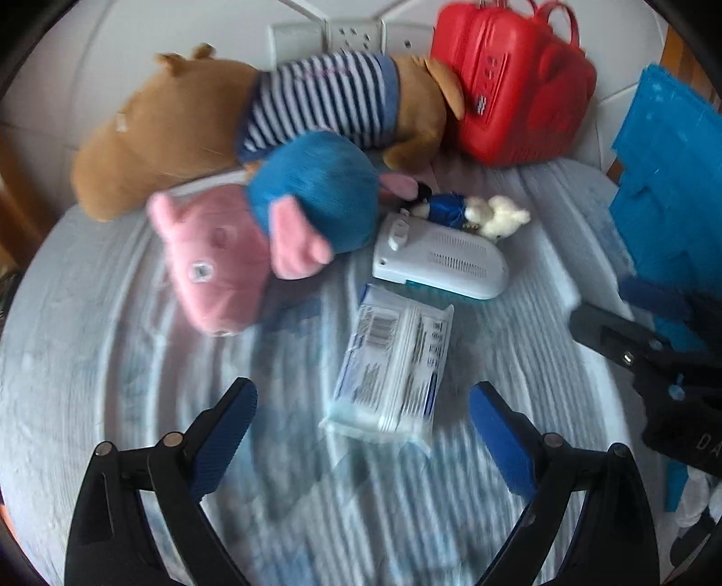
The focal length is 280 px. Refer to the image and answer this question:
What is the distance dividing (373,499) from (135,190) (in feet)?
1.225

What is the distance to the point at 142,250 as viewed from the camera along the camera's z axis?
0.238 metres

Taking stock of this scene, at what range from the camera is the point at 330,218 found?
0.181 meters

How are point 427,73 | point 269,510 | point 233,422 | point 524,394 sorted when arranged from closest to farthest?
point 233,422, point 269,510, point 524,394, point 427,73

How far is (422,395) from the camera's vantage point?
170 millimetres

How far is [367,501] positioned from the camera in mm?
148

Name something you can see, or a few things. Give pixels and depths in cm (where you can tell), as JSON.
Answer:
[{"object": "striped bed", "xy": [113, 360]}, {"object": "wipes packet", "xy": [392, 360], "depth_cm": 18.1}]

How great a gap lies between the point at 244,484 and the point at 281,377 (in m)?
0.084

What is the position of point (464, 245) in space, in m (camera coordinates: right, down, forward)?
(0.088, -0.050, 0.221)

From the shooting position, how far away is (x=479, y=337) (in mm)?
206

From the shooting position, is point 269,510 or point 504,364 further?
point 504,364

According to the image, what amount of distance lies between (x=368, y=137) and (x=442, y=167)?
11.0cm

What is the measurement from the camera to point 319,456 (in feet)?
0.532

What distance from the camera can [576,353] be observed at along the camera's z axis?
200 mm

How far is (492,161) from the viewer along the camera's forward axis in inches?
11.35

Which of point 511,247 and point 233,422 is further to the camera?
point 511,247

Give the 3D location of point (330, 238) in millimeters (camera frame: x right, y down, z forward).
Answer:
(-21, -46, 188)

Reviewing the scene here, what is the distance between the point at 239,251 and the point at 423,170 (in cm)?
23.8
